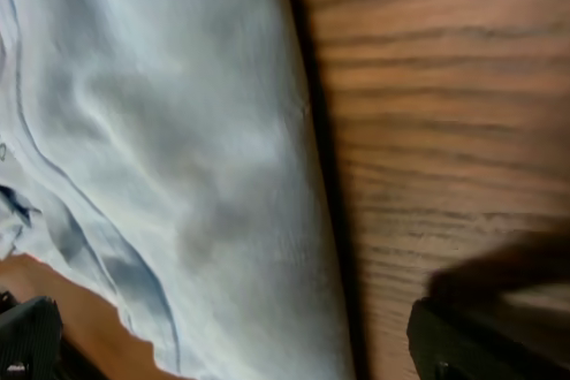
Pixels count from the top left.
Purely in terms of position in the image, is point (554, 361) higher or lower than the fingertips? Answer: In the image, point (554, 361) appears lower than the fingertips.
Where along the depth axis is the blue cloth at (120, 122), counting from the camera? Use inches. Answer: 4.8 in.
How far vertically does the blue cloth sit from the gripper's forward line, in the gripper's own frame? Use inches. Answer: The blue cloth is 1.5 in up.
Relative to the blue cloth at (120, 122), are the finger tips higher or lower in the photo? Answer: The finger tips are lower in the photo.
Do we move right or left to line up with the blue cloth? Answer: Left, no doubt.
